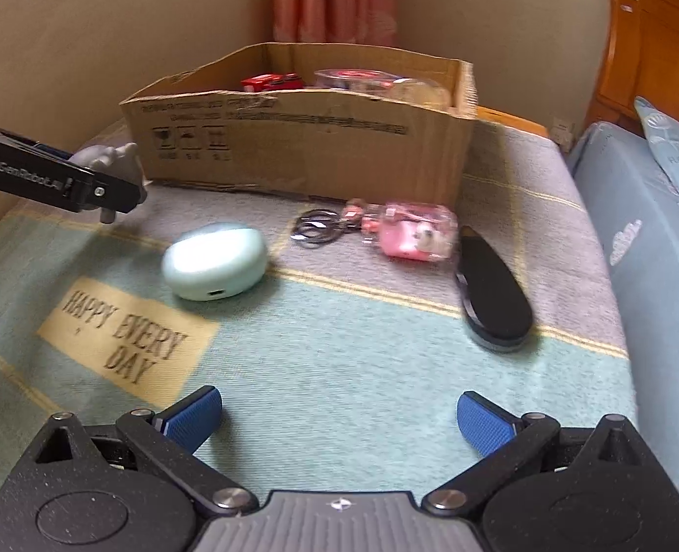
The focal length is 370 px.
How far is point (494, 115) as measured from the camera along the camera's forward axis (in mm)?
423

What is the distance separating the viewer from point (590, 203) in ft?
2.84

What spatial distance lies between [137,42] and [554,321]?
1.981 feet

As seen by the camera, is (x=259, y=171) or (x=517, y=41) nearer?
(x=259, y=171)

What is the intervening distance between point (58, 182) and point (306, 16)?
2.324 feet

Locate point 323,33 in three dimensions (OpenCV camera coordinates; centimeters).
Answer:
(-3.5, -52.5, 66.0)

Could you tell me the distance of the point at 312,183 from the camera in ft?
0.79

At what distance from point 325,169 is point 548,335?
0.554 ft

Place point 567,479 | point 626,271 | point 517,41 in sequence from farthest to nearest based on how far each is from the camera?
point 517,41 > point 626,271 > point 567,479

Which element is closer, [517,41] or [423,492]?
[423,492]

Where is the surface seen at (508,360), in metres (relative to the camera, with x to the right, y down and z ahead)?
(0.084, 0.041, 0.166)

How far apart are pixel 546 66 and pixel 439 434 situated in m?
1.41

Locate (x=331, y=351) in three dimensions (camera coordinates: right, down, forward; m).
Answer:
(-0.004, 0.035, 0.169)

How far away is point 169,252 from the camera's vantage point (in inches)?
7.50

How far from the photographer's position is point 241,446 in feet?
0.44

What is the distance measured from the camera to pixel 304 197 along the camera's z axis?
0.25m

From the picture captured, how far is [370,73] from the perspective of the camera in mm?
320

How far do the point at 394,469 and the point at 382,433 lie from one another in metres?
0.02

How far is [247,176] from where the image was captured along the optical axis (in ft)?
0.82

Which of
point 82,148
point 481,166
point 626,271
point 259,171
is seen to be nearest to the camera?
point 259,171

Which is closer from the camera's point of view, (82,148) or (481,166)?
(481,166)

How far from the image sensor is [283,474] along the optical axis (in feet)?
0.42

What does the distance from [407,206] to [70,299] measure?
21.8 cm
